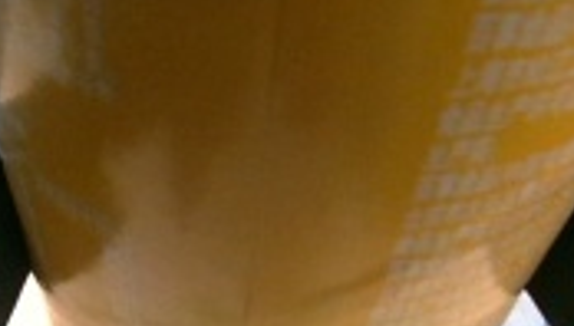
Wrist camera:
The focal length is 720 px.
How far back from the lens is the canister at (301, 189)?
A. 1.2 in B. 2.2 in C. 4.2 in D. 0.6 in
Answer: B
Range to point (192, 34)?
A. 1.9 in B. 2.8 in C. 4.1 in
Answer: A
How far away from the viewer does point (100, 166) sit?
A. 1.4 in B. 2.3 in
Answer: B
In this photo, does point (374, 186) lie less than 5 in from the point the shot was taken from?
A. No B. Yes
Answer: B
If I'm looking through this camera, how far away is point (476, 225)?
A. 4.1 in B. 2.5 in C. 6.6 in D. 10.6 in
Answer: B
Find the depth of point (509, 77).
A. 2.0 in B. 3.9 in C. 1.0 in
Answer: A
